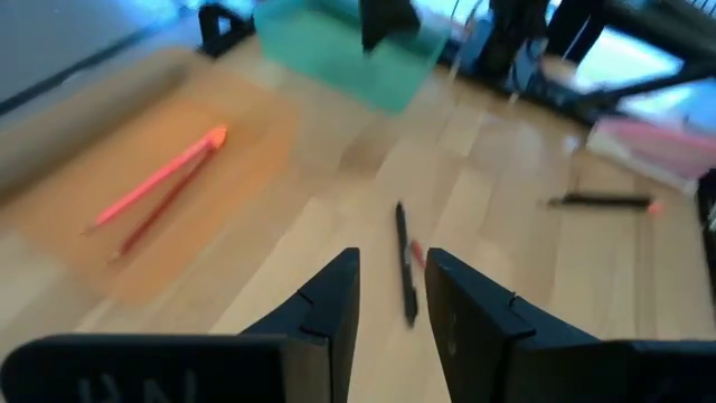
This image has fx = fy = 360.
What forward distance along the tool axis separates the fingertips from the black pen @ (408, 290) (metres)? Around 0.215m
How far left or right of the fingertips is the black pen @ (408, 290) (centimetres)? Right by 3.7cm
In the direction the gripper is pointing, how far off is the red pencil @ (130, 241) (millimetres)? Around 214mm
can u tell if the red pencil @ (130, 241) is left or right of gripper Left
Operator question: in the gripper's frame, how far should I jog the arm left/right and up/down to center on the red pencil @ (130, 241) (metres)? Left by 0.232m; down by 0.094m
